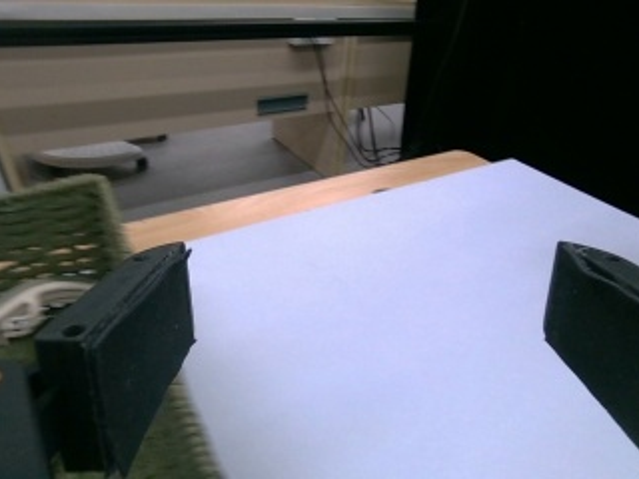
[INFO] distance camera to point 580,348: 3 inches
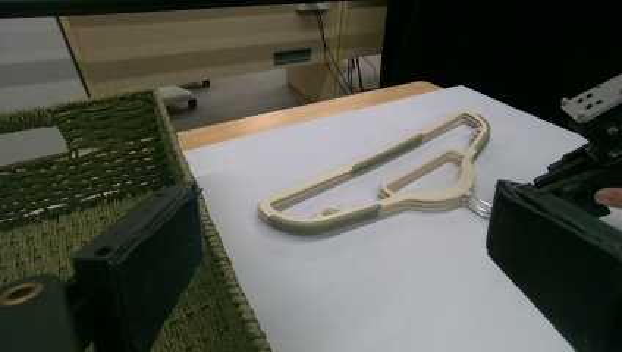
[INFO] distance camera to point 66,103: 11 inches
